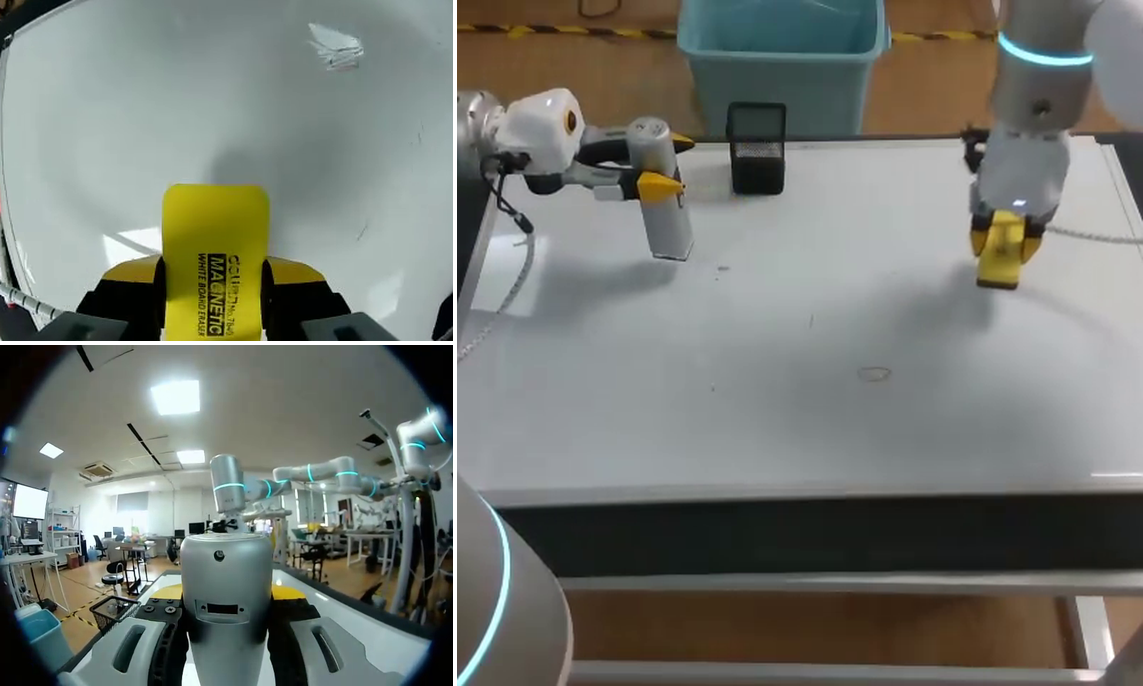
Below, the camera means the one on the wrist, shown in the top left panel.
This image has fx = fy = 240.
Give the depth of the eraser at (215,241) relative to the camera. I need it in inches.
3.8 inches
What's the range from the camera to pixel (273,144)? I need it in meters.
0.188 meters
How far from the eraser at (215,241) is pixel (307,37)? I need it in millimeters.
198 millimeters
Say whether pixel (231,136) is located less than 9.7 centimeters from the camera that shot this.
no
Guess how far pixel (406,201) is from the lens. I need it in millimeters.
191 millimeters
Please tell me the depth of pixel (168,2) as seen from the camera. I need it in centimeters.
19.1 centimeters
